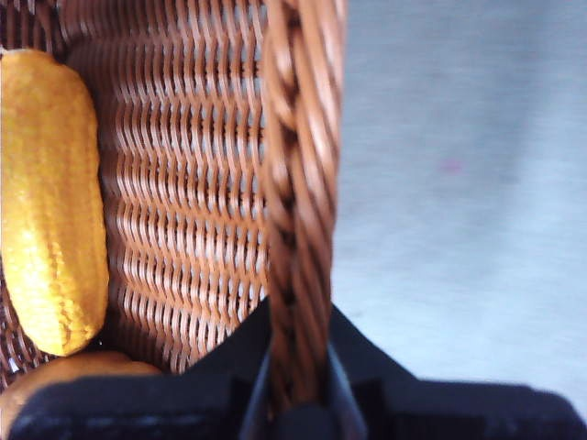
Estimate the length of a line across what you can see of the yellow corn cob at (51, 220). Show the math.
Actual size: about 14.1 cm
Edge pixels: (40, 51), (60, 355)
Size in pixels = sqrt((60 - 40)^2 + (355 - 51)^2) = 305 px
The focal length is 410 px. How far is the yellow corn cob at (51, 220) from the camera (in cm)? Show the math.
Distance = focal length * actual size / size in pixels = 410 * 14.1 / 305 = 19.0 cm
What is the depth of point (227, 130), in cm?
16.8
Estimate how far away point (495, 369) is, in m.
0.31
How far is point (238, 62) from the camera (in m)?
0.16
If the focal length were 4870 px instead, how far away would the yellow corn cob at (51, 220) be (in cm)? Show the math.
Distance = focal length * actual size / size in pixels = 4870 * 14.1 / 305 = 225.1 cm
